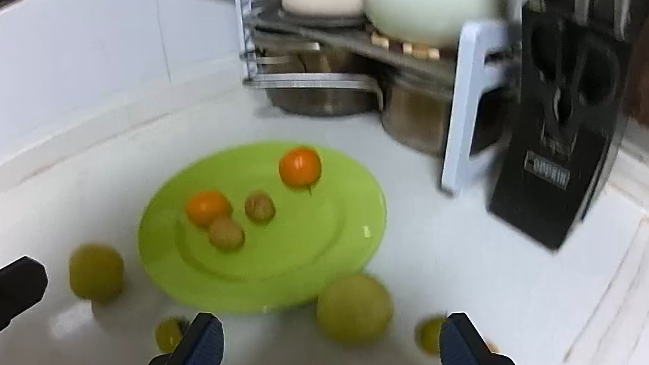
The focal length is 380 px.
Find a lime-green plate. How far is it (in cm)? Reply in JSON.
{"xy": [324, 232], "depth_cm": 31.6}
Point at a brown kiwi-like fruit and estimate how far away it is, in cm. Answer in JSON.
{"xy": [225, 234], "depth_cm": 29.2}
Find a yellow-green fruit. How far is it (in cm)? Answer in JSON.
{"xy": [96, 268], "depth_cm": 24.6}
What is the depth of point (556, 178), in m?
0.268
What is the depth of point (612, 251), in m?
0.290
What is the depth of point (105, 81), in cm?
44.9
